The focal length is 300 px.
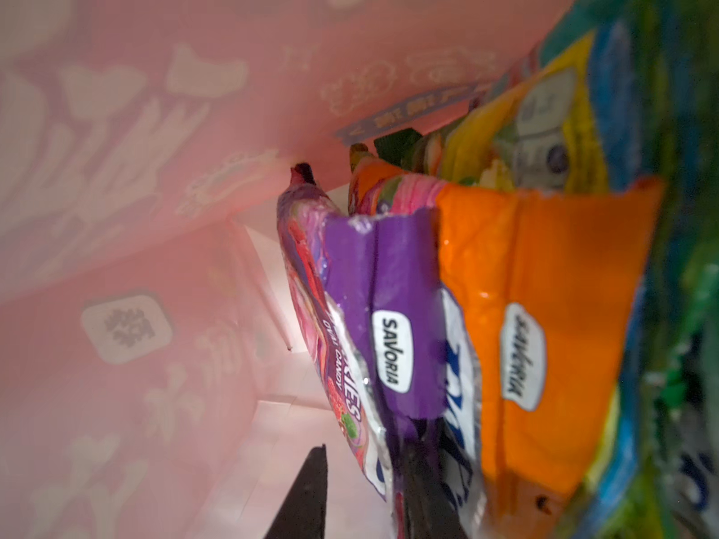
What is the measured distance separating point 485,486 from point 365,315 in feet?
0.174

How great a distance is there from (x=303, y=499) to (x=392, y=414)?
1.29 inches

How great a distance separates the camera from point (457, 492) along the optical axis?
84 mm

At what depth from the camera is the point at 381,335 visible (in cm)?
8.6

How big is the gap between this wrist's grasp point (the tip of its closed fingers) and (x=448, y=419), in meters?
0.028

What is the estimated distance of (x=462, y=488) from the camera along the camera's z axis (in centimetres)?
8.3

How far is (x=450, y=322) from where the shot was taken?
0.268 ft

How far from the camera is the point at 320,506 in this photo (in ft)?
0.243

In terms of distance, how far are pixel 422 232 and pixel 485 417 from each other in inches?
1.86

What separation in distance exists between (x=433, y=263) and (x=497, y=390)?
34 millimetres

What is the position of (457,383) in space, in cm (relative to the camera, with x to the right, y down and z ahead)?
(2.7, 3.0, 8.1)

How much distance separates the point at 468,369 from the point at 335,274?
1.76 inches

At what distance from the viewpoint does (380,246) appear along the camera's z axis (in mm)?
83

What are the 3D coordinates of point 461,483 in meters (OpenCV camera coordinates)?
(0.029, 0.057, 0.083)

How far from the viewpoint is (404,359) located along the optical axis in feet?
0.277

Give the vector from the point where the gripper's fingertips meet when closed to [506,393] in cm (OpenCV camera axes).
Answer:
(3.3, -2.7, -2.0)

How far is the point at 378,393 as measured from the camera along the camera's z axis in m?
0.089

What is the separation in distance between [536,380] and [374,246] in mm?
50

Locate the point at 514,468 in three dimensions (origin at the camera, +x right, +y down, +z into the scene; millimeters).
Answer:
(39, 47, 73)

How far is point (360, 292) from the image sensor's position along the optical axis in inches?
3.38
